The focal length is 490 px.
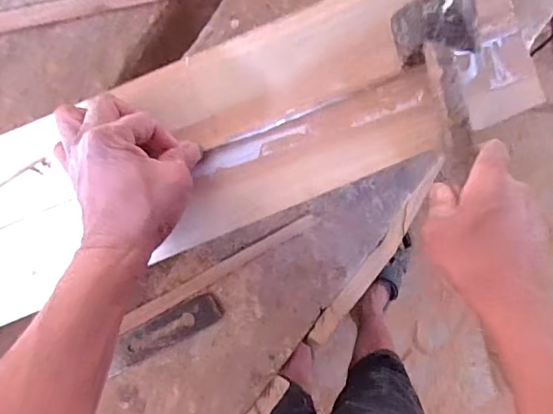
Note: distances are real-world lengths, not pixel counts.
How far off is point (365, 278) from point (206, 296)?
0.19m

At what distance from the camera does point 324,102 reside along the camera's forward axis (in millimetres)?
414

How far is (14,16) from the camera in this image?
593 millimetres

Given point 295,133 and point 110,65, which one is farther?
point 110,65

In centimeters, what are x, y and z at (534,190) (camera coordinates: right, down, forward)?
(67.9, -4.1, 125.3)

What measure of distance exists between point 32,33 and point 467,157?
50.4 cm

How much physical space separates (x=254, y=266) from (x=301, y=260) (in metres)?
0.06

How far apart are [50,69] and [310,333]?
0.43m

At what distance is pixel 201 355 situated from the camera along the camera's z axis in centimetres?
58.9

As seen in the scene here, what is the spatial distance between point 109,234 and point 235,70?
0.17 meters

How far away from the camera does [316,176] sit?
0.43m

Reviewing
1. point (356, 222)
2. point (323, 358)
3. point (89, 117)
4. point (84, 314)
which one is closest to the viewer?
point (84, 314)

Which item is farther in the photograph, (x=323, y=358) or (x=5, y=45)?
(x=323, y=358)

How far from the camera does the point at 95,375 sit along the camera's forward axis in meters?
0.32

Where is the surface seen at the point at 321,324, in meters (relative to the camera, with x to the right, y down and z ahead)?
(0.056, 0.145, 0.585)

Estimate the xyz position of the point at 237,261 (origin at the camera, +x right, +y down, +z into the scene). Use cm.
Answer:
(-4.4, 6.7, 58.5)

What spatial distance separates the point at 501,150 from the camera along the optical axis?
0.36m

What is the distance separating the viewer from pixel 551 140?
4.079 feet

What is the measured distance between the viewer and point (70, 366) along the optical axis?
309 mm

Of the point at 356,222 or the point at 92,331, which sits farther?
the point at 356,222

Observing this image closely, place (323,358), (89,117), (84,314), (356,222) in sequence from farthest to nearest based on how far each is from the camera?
(323,358), (356,222), (89,117), (84,314)

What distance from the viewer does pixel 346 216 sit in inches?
22.61

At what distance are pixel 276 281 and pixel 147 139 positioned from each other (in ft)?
0.88
